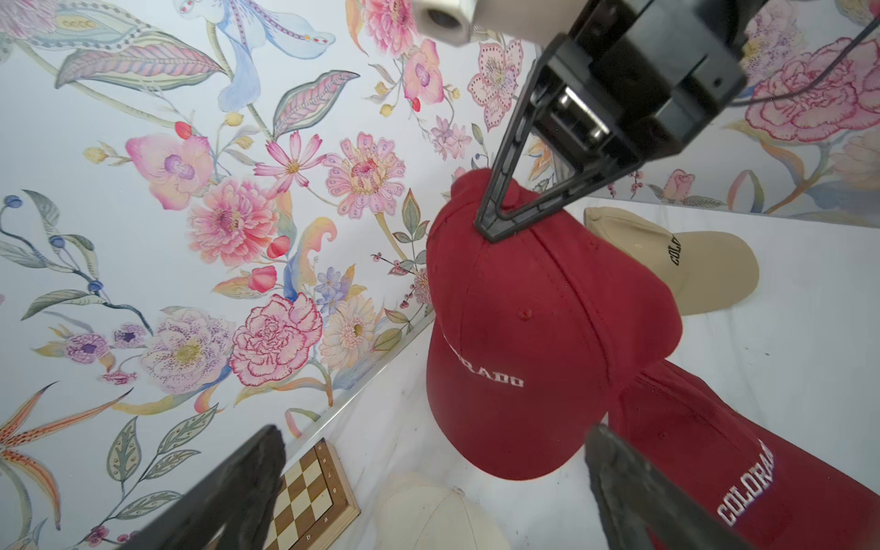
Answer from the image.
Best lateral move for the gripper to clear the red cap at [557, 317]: left.
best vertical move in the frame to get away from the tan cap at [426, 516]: up
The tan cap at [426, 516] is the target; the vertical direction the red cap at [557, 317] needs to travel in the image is down.
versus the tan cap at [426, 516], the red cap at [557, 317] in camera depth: closer
